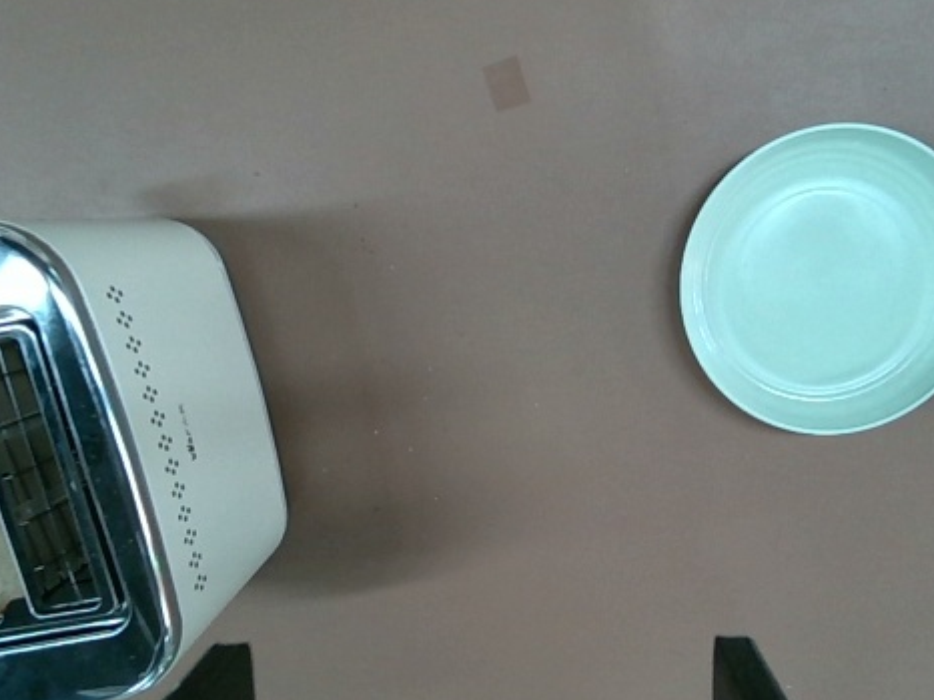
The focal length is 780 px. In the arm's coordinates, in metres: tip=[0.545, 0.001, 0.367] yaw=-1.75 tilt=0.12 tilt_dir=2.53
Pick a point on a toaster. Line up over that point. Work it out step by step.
Toaster: at (81, 478)
Going straight down, the gripper lands at: (550, 346)
Error right in the image ≈ -0.218 m
Error up in the image ≈ -0.029 m
Image right, in the arm's axes = (cos(yaw), sin(yaw)) = (cos(-1.75), sin(-1.75)) = (-0.178, -0.984)
Image up, in the arm's axes = (-sin(yaw), cos(yaw)) = (0.984, -0.178)
Move = error right × image right + error up × image up = -0.218 × (-0.178, -0.984) + (-0.029) × (0.984, -0.178) = (0.010, 0.220) m
Goal = tip + move = (0.545, 0.001) + (0.010, 0.220) = (0.555, 0.221) m
Length of the move = √(0.010² + 0.220²) = 0.220 m
Lined up already (within 0.02 m)? 0.220 ≥ 0.02, so no
